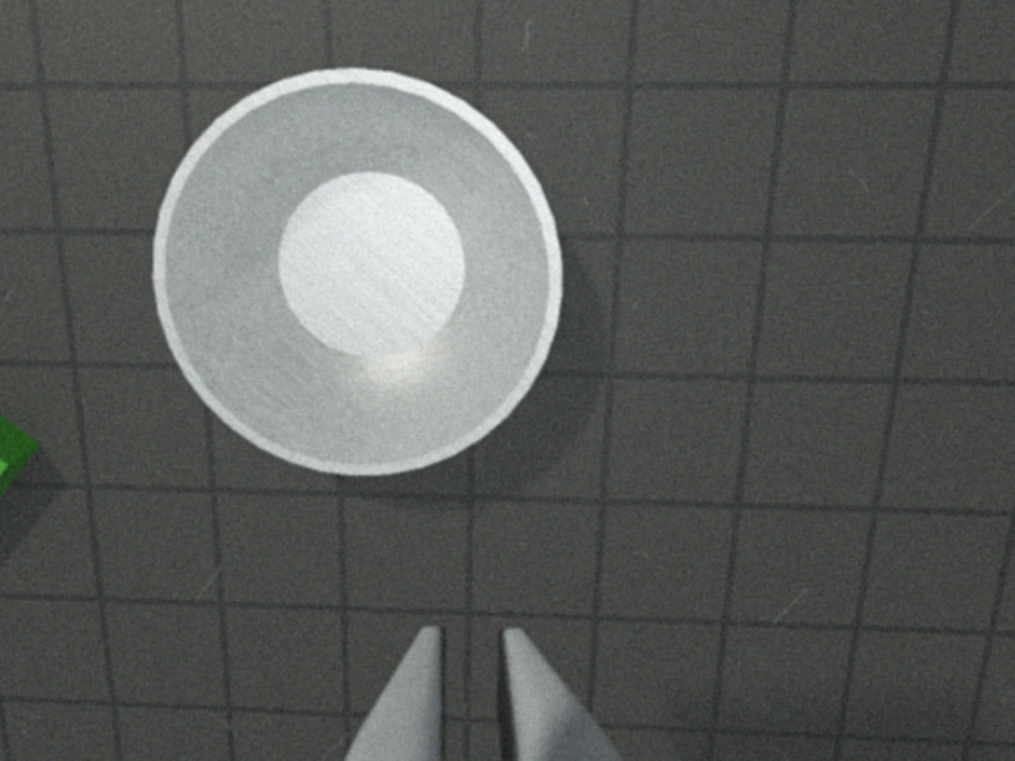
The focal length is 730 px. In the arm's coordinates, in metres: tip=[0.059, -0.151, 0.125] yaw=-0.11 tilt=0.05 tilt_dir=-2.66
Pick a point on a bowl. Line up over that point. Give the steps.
Bowl: pixel (357, 272)
Spot straight below the gripper: (474, 406)
Offset right in the image ~ -0.037 m
Offset up in the image ~ 0.034 m
Image right, in the arm's axes = (cos(yaw), sin(yaw)) = (cos(-0.11), sin(-0.11)) = (0.994, -0.110)
Image up, in the arm's axes = (-sin(yaw), cos(yaw)) = (0.110, 0.994)
Move = offset right * image right + offset up * image up = -0.037 * (0.994, -0.110) + 0.034 * (0.110, 0.994) = (-0.033, 0.038) m
New position = tip + move = (0.059, -0.151) + (-0.033, 0.038) = (0.026, -0.113) m
Distance to move = sqrt((-0.033)**2 + 0.038**2) = 0.050 m
Already lined up (within 0.02 m)? 0.050 >= 0.02, so no
